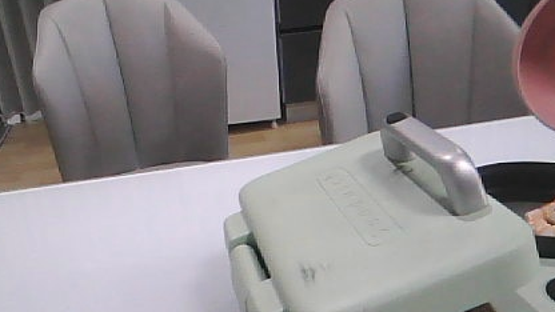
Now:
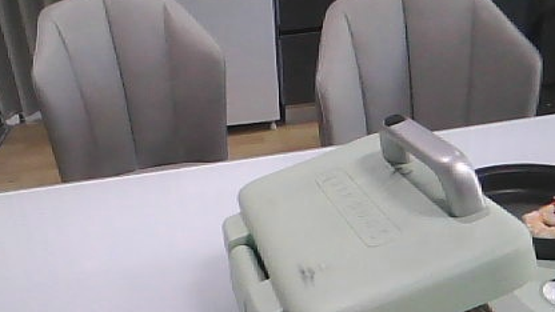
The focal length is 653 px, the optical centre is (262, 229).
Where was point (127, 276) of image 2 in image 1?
[128, 276]
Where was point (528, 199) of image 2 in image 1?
[530, 197]
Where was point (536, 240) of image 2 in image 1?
[539, 238]
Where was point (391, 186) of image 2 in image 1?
[392, 184]
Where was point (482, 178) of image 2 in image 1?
[484, 175]
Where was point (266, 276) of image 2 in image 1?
[267, 275]
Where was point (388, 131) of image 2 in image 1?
[390, 129]
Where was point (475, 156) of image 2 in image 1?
[477, 154]
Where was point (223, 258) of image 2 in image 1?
[224, 257]
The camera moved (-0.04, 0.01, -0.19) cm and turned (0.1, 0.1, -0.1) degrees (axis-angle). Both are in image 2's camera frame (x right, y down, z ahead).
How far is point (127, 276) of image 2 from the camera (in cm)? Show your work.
In image 1: (128, 276)
Lens distortion: small
Without the rotation = (128, 276) rotated by (-0.1, -0.1, 0.1) degrees = (127, 277)
Disparity in y = 277 - 276 = 1 px, too small to triangulate
Depth by eye: about 67.4 cm
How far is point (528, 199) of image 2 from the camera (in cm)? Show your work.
In image 1: (530, 197)
Lens distortion: small
Without the rotation = (530, 197) rotated by (-0.1, -0.1, 0.1) degrees = (529, 199)
Disparity in x = 529 - 528 = 1 px, too small to triangulate
Depth by eye: about 64.0 cm
